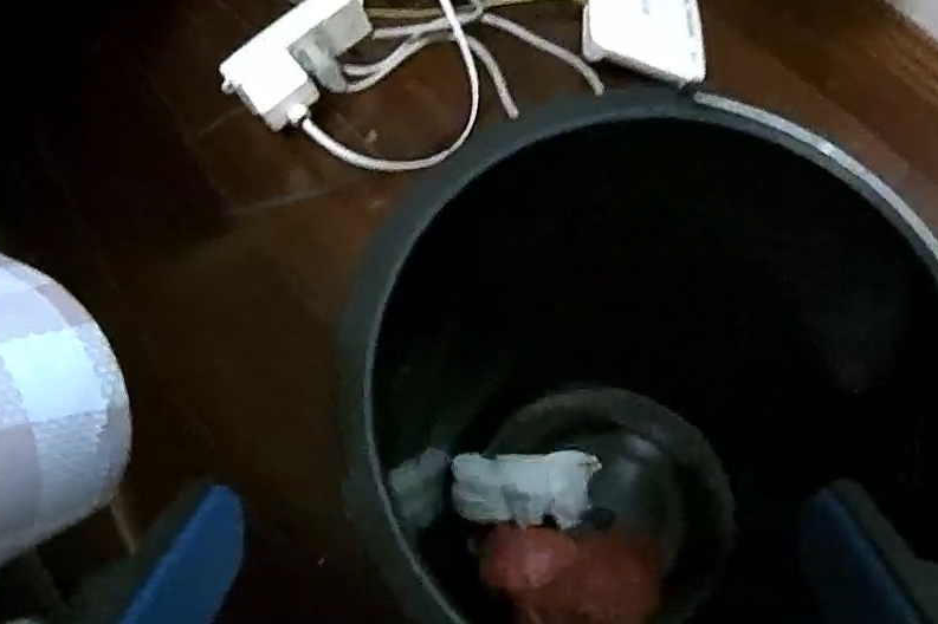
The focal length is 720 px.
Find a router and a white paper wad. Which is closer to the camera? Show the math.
Router: pixel (645, 27), depth ≈ 61.0 cm
White paper wad: pixel (525, 483), depth ≈ 40.4 cm
Depths: 40.4 < 61.0
Closer to the camera: white paper wad
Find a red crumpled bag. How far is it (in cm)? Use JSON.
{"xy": [579, 586], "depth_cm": 37.3}
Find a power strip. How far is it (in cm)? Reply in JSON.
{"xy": [297, 56], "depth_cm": 56.8}
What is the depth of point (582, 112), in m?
0.28
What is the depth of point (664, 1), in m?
0.63
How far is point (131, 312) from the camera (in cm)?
49.3
